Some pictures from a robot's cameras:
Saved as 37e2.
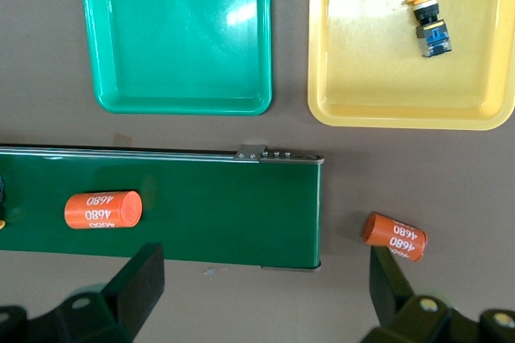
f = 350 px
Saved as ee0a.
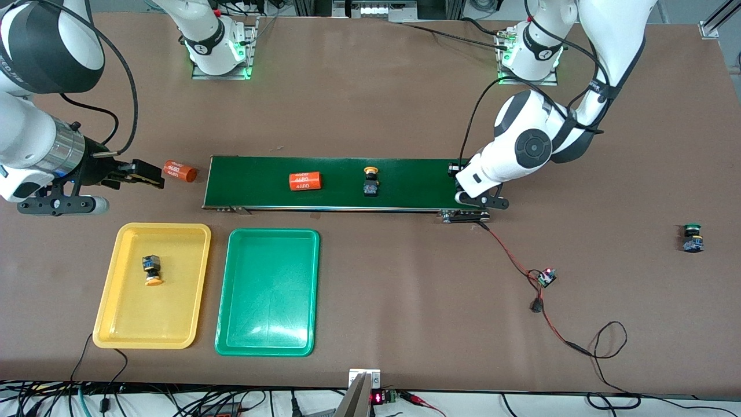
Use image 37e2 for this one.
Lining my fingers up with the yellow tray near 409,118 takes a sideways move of 16.7 cm to the right.
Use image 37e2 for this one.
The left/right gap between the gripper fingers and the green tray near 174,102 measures 15.6 cm to the left.
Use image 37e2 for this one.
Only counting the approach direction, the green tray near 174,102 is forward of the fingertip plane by 34.7 cm.
